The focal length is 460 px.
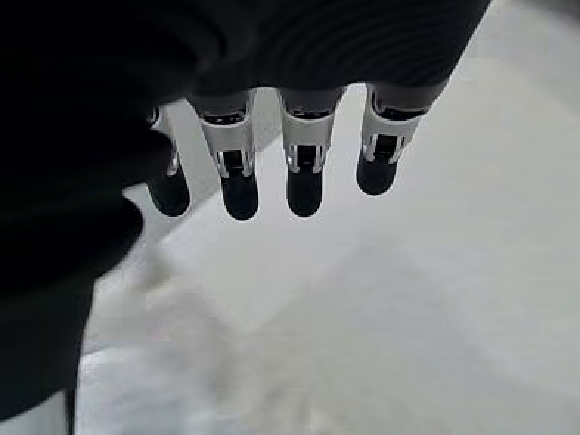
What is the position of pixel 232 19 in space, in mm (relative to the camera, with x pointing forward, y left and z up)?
(67, 8, 27)

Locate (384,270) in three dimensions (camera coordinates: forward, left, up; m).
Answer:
(0.396, -0.081, -0.046)

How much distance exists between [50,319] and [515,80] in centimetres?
48.4

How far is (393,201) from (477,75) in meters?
0.15

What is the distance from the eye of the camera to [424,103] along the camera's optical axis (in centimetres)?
11.4

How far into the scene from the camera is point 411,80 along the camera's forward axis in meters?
0.10

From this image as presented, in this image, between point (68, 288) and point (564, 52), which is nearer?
point (68, 288)

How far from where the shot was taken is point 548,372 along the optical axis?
0.37m

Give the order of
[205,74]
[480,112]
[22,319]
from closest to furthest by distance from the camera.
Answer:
[22,319] → [205,74] → [480,112]

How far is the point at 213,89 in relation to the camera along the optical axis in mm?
94

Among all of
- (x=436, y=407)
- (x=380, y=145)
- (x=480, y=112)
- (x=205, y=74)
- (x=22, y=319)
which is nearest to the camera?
(x=22, y=319)

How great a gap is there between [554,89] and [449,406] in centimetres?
30.9

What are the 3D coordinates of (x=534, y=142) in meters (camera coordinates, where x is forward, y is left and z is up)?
(0.432, -0.224, 0.068)

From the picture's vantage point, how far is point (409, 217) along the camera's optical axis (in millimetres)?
412

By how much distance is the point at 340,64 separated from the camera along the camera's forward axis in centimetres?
8.8

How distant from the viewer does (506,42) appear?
0.47 m

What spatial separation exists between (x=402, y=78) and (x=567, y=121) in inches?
16.50

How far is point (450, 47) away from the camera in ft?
0.29

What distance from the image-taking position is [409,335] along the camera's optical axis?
1.243 feet

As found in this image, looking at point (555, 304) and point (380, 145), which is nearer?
point (380, 145)

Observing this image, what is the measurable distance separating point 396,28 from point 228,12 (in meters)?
0.03

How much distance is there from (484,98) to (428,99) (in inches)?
14.89

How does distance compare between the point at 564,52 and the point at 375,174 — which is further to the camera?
the point at 564,52
